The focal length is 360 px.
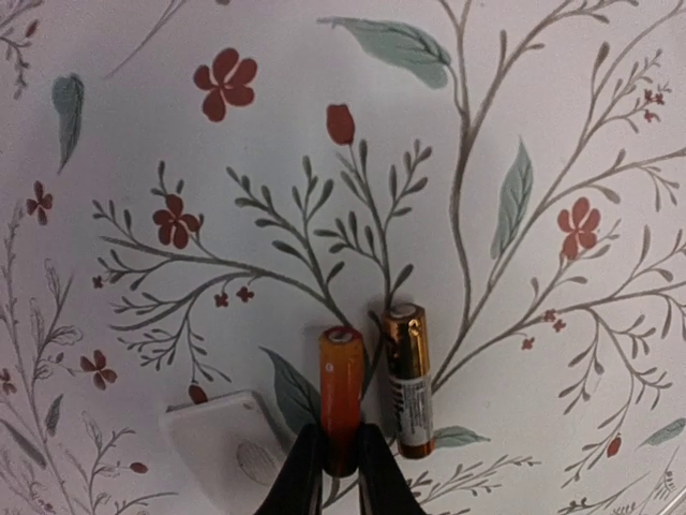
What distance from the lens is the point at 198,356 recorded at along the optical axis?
9.2cm

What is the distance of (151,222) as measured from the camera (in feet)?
0.277

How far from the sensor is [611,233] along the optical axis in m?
0.082

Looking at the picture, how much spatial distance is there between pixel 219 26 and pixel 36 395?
0.142m

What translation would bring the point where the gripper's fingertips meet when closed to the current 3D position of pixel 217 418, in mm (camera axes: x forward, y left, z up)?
(4, 36, 3)

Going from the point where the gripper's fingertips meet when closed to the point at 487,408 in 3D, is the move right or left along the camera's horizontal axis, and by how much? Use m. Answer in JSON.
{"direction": "right", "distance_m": 0.042}

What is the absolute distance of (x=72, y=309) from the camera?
0.091 metres

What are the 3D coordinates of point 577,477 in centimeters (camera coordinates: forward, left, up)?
(10.1, -9.1, -8.7)

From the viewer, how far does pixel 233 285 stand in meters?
0.087

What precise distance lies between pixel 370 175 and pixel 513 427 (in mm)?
86

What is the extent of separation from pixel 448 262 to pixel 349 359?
33 mm

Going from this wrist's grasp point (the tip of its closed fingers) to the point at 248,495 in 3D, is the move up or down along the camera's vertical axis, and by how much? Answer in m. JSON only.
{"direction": "down", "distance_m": 0.030}

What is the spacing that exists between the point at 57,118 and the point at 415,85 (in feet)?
0.323

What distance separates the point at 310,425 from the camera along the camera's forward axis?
0.293ft

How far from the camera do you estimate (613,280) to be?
0.085m

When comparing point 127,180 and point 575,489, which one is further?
point 575,489

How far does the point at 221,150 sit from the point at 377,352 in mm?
62

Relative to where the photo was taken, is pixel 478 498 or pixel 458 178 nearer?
pixel 458 178

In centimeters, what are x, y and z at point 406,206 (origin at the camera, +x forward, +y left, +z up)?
(8.2, -1.5, 1.0)

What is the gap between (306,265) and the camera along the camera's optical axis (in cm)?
8.6

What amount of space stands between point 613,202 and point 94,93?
144mm

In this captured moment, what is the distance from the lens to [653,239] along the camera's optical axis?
0.269 ft

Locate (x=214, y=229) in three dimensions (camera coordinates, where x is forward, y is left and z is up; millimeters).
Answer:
(85, 30, 6)

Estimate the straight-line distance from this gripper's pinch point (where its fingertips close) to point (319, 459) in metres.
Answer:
0.013

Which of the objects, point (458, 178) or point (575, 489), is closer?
point (458, 178)
